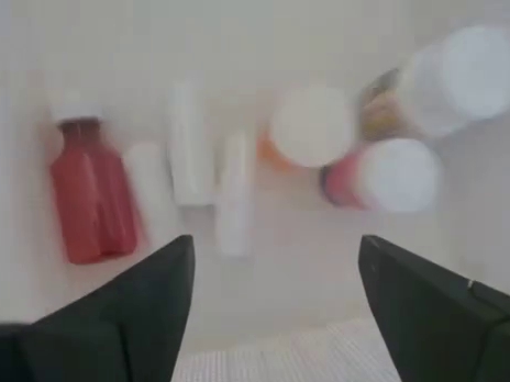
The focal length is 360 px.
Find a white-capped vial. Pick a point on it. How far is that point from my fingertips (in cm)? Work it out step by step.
Where the fingertips would meet: at (273, 258), depth ≈ 10.9 cm
White-capped vial: at (458, 71), depth ≈ 18.5 cm
Ahead = object depth - fingertip depth = 18.5 - 10.9 = 7.6 cm
Right of the fingertips ≈ 10.4 cm
Down from the fingertips ≈ -8.4 cm
Total distance = sqrt(ahead^2 + right^2 + down^2) = sqrt(7.6^2 + 10.4^2 + (-8.4)^2) = 15.4 cm
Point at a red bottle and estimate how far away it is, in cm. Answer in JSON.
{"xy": [90, 203], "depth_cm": 22.2}
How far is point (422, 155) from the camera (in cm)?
20.0
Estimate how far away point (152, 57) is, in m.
0.25
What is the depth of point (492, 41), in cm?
18.3
